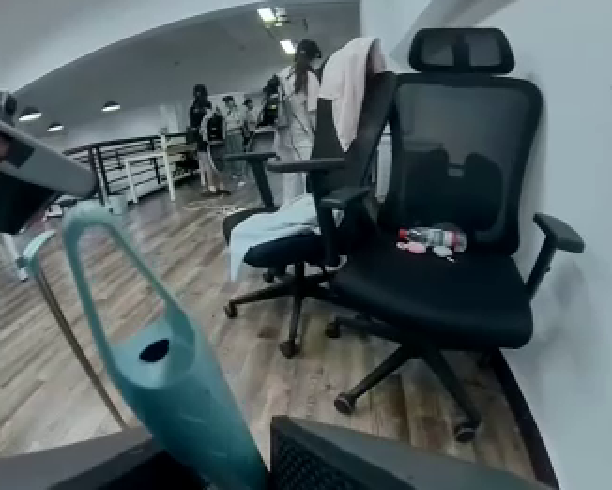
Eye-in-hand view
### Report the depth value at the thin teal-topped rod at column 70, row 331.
0.38m

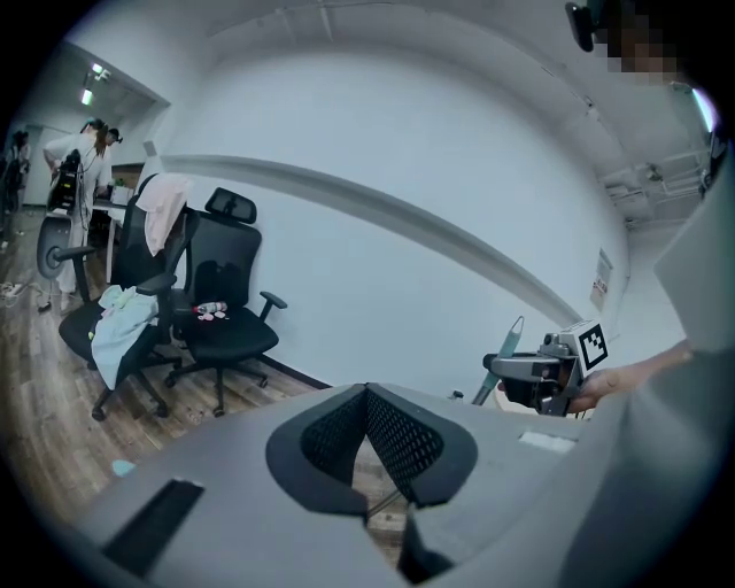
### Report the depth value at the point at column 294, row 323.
1.24m

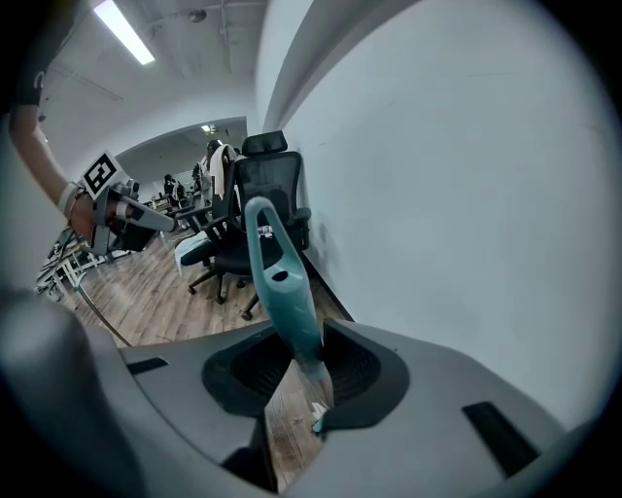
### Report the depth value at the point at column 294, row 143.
1.03m

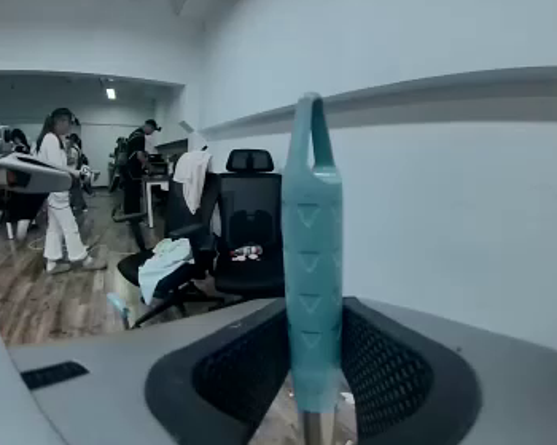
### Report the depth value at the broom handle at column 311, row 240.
0.08m

